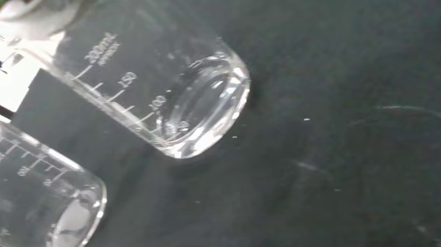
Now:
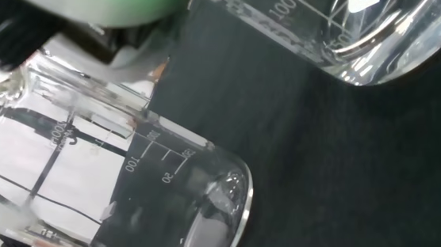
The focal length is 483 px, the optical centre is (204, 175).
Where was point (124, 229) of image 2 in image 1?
[15, 218]
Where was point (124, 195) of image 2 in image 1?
[18, 196]
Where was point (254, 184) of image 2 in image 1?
[107, 196]
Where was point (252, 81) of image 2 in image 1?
hidden
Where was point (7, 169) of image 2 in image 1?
out of view
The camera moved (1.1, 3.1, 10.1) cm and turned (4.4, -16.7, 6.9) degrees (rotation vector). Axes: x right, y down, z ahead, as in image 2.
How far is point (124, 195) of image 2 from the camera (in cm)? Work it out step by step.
In image 1: (18, 196)
Lens distortion: small
With the camera's turn undone = (18, 196) rotated by (-4.4, 16.7, -6.9) degrees = (172, 244)
Shift in y = 244 - 195 = 49 px
Pixels from centre = 244 - 175 = 69 px
Depth = (focal length · move down - pixels from centre · move ahead) / shift = (483 · 3.1 - 69 · 10.1) / 49 = (1497.3 - 696.9) / 49 = 800.4 / 49 = 16.3 cm
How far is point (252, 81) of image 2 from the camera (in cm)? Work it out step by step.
In image 1: hidden, so can't triangulate
Estimated depth ≈ 24.6 cm
